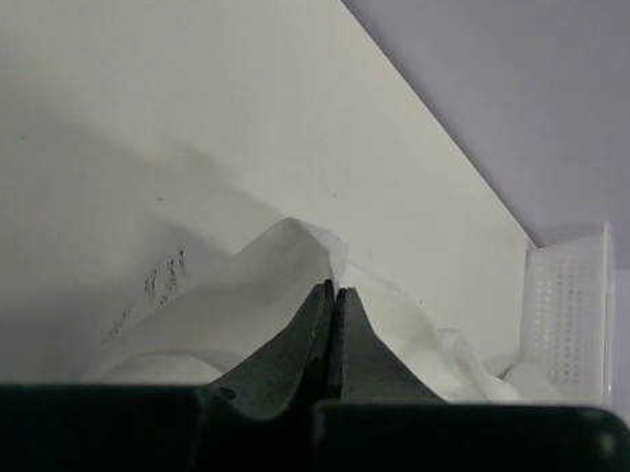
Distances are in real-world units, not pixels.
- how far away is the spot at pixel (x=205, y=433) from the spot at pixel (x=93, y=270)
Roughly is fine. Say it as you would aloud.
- One hundred fifty millimetres.
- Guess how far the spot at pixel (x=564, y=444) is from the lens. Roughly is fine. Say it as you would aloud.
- Thirty millimetres.
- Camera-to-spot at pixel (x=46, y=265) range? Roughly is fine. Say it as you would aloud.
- One hundred sixty-two millimetres.
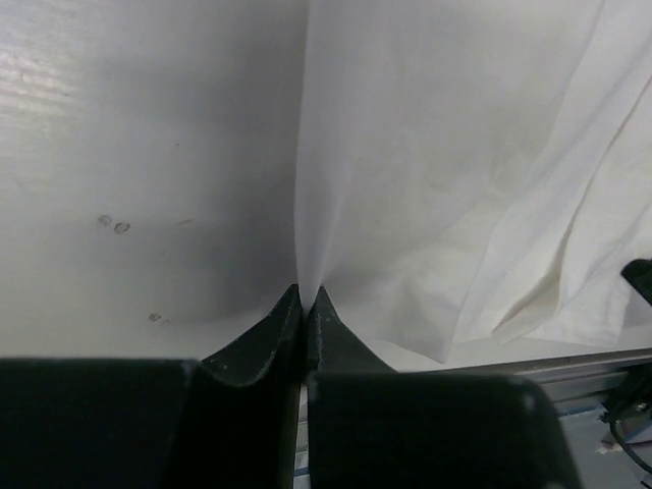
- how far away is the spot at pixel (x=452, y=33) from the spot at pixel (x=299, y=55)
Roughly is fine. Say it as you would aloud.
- Fifty-one millimetres.
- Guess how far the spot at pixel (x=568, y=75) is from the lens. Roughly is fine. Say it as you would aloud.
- One hundred fifty-one millimetres.
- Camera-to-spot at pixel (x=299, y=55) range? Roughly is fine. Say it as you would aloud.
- One hundred fifteen millimetres.
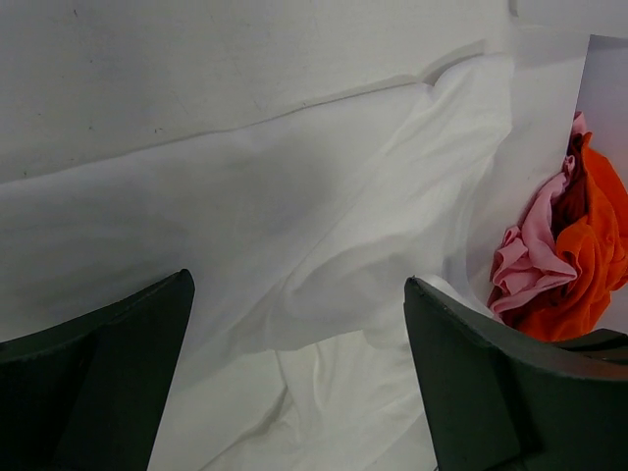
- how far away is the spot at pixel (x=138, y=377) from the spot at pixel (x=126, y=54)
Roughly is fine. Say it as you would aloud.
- One hundred one millimetres.
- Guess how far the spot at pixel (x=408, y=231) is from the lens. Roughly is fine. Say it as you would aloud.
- Two hundred sixty-four millimetres.
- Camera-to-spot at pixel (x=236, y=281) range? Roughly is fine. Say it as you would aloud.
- One hundred seventy-five millimetres.
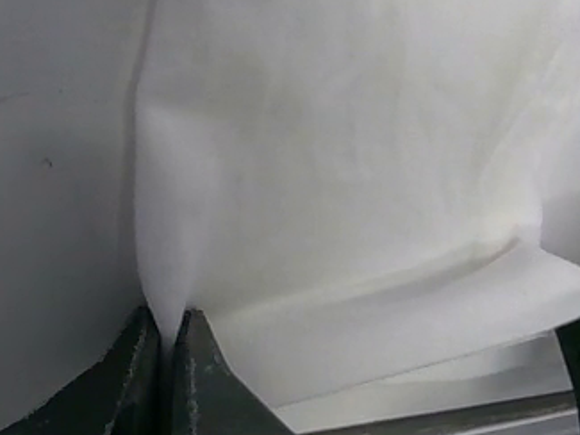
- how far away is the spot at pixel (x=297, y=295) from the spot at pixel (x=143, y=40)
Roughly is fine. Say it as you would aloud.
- Seventy-two millimetres.
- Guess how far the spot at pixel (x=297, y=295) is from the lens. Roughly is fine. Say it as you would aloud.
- One hundred sixty-five millimetres.
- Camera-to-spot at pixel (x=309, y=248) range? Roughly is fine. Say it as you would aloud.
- One hundred fifty-nine millimetres.
